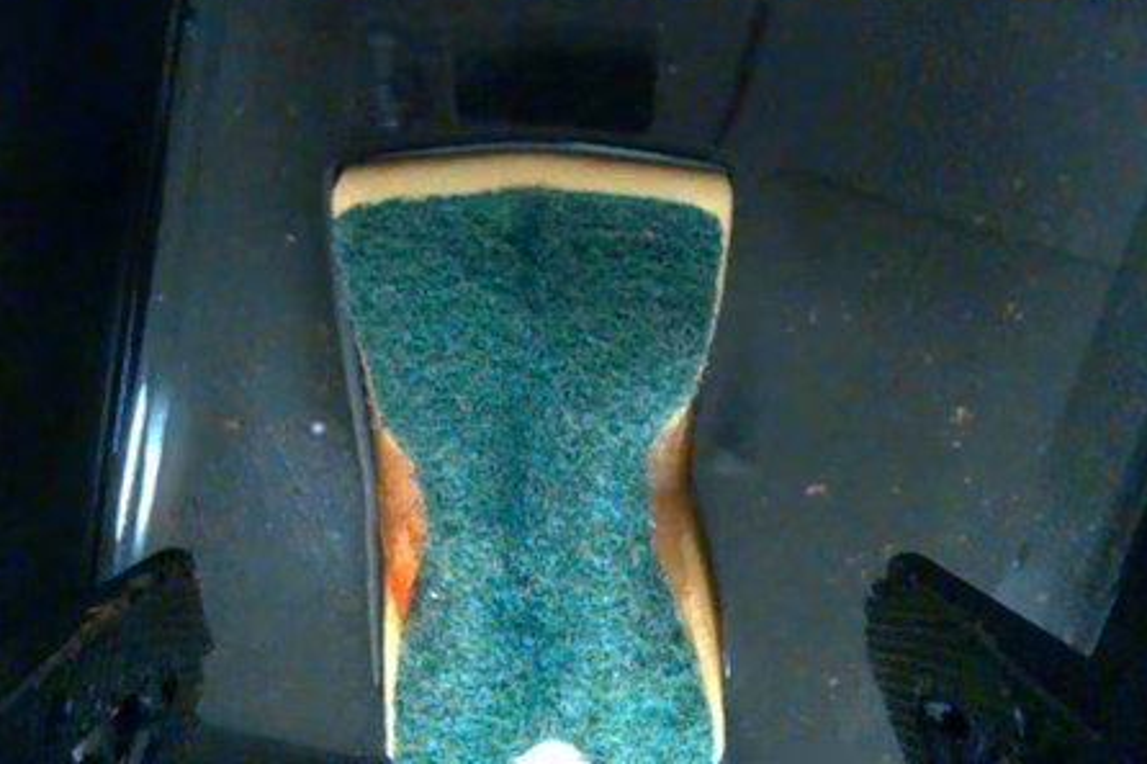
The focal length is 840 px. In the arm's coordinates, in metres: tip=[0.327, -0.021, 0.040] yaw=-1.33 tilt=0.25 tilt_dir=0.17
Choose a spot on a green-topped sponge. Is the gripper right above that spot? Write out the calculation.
Green-topped sponge: pixel (533, 456)
Going straight down, the gripper lands at: (529, 523)
Gap right in the image ≈ 0.000 m
Gap up in the image ≈ 0.009 m
Image right, in the arm's axes = (cos(yaw), sin(yaw)) = (cos(-1.33), sin(-1.33)) = (0.238, -0.971)
Image up, in the arm's axes = (-sin(yaw), cos(yaw)) = (0.971, 0.238)
Move = gap right × image right + gap up × image up = 0.000 × (0.238, -0.971) + 0.009 × (0.971, 0.238) = (0.009, 0.002) m
New position = tip + move = (0.327, -0.021) + (0.009, 0.002) = (0.336, -0.019) m
Distance to move = √(0.009² + 0.002²) = 0.009 m
Lined up (within 0.02 m)? 0.009 < 0.02, so yes
